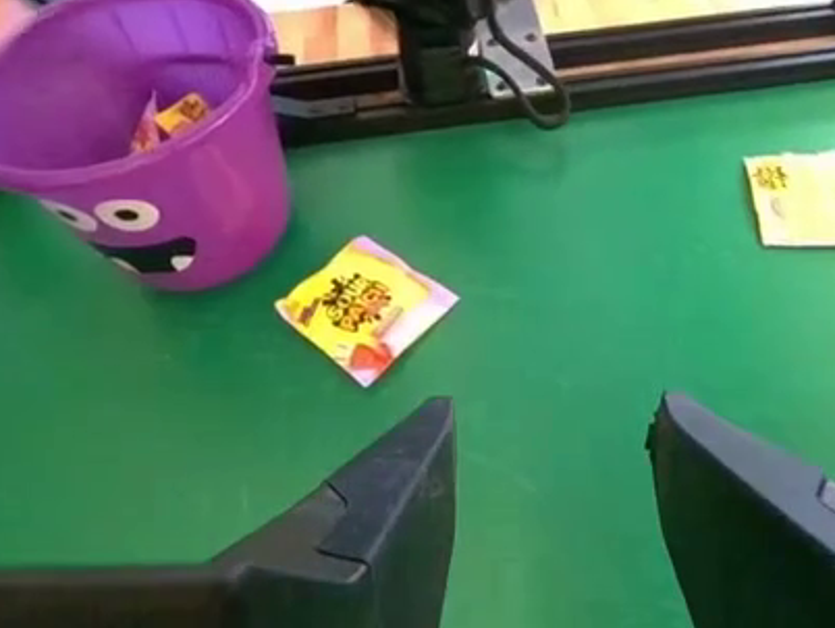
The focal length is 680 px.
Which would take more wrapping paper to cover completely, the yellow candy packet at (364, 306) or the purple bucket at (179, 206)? the purple bucket
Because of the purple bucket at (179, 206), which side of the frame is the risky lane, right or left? left
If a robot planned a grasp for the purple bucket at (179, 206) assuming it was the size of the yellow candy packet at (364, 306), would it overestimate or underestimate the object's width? underestimate
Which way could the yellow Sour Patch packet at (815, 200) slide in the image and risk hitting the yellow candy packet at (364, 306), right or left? left
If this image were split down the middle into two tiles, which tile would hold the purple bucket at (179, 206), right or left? left
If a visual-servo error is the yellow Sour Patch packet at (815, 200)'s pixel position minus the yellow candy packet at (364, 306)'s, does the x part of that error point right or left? right
